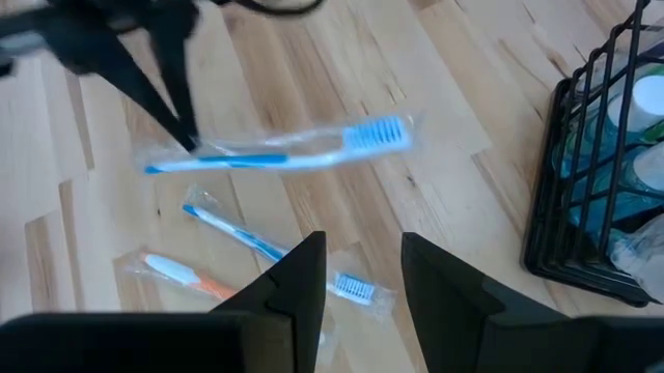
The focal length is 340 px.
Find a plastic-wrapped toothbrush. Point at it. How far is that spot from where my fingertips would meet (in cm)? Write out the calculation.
Where the fingertips would meet: at (365, 245), depth ≈ 10.9 cm
Plastic-wrapped toothbrush: at (328, 146), depth ≈ 30.2 cm
Ahead = object depth − fingertip depth = 30.2 − 10.9 = 19.3 cm
Right of the fingertips ≈ -1.4 cm
Down from the fingertips ≈ -5.5 cm
Distance = √(ahead² + right² + down²) = √(19.3² + (-1.4)² + (-5.5)²) = 20.1 cm
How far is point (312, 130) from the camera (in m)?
0.31
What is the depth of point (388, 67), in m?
0.31
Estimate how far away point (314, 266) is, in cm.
8.0
